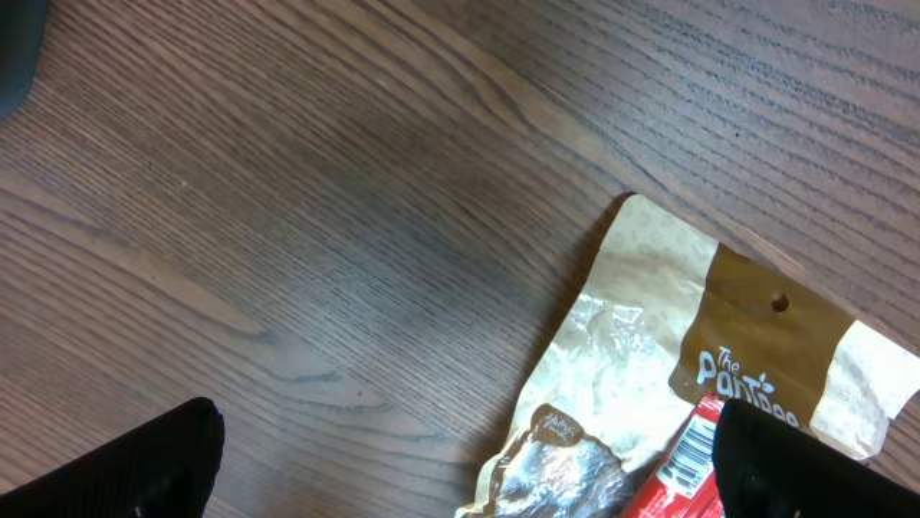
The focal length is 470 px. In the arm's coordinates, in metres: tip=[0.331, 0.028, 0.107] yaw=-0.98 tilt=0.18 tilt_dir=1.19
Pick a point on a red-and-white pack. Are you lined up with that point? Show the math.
Red-and-white pack: at (679, 495)
Where the gripper would land: (487, 258)
Error right in the picture ≈ 0.082 m
Error up in the picture ≈ -0.086 m
Picture right, in the arm's axes = (cos(yaw), sin(yaw)) = (cos(-0.98), sin(-0.98)) = (0.557, -0.830)
Picture up, in the arm's axes = (-sin(yaw), cos(yaw)) = (0.830, 0.557)
Move = error right × picture right + error up × picture up = 0.082 × (0.557, -0.830) + (-0.086) × (0.830, 0.557) = (-0.026, -0.116) m
New position = tip + move = (0.331, 0.028) + (-0.026, -0.116) = (0.305, -0.088) m
Length of the move = √((-0.026)² + (-0.116)²) = 0.119 m
Lined up (within 0.02 m)? 0.119 ≥ 0.02, so no
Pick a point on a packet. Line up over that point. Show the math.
Packet: at (692, 324)
Where the gripper would land: (487, 258)
Error right in the picture ≈ 0.085 m
Error up in the picture ≈ -0.021 m
Picture right, in the arm's axes = (cos(yaw), sin(yaw)) = (cos(-0.98), sin(-0.98)) = (0.557, -0.830)
Picture up, in the arm's axes = (-sin(yaw), cos(yaw)) = (0.830, 0.557)
Move = error right × picture right + error up × picture up = 0.085 × (0.557, -0.830) + (-0.021) × (0.830, 0.557) = (0.030, -0.082) m
New position = tip + move = (0.331, 0.028) + (0.030, -0.082) = (0.361, -0.054) m
Length of the move = √(0.030² + (-0.082)²) = 0.087 m
Lined up before the move (within 0.02 m)? 0.087 ≥ 0.02, so no
